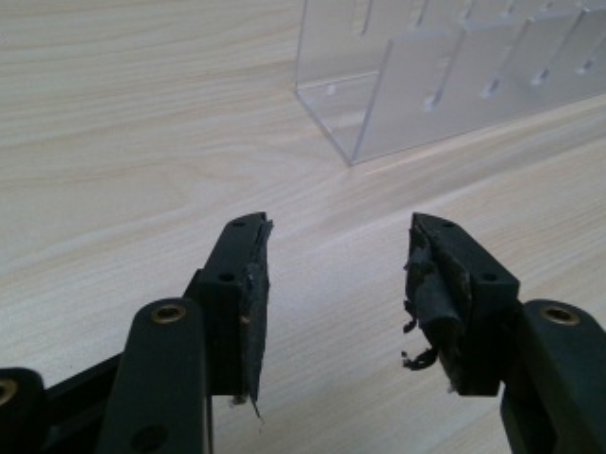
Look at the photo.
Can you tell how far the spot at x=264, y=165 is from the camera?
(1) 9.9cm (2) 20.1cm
(2) 20.1cm

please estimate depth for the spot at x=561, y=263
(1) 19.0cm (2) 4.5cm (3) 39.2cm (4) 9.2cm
(1) 19.0cm

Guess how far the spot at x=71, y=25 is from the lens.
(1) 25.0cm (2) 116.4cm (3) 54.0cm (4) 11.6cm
(1) 25.0cm

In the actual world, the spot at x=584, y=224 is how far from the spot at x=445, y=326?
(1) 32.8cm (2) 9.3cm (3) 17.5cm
(3) 17.5cm

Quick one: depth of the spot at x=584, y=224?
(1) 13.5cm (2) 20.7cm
(2) 20.7cm

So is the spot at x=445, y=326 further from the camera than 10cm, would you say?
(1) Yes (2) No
(2) No

